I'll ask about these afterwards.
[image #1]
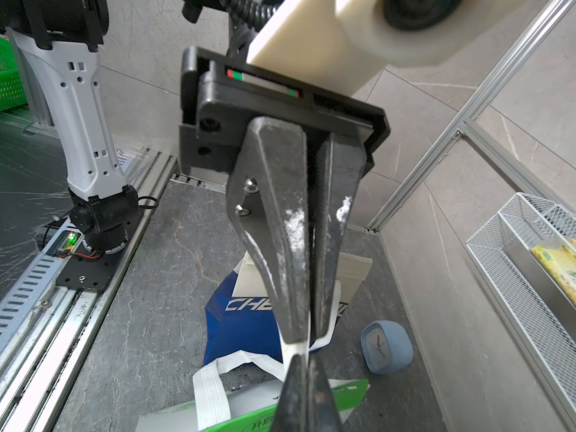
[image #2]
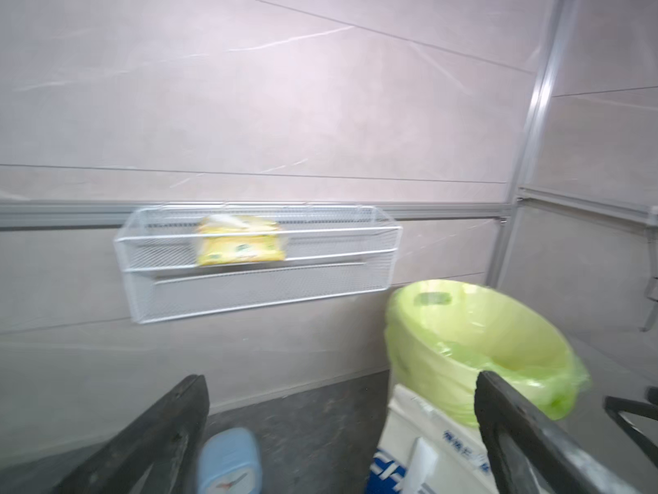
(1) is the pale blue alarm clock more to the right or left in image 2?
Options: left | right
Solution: left
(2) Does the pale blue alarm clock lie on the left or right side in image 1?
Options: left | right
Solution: right
